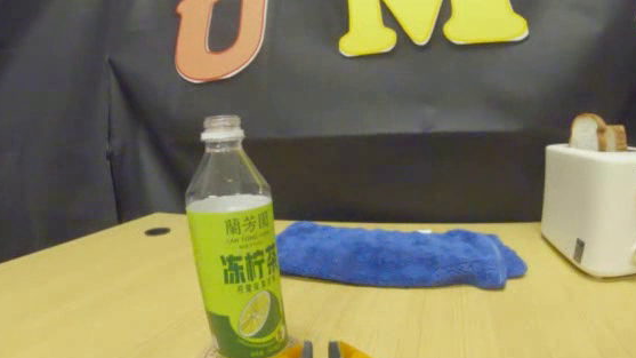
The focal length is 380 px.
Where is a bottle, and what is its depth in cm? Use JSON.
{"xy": [227, 195], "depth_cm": 22.0}
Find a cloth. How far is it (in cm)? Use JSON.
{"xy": [324, 252], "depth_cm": 53.6}
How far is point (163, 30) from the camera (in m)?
0.867
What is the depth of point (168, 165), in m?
0.980
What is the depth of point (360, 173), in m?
0.735
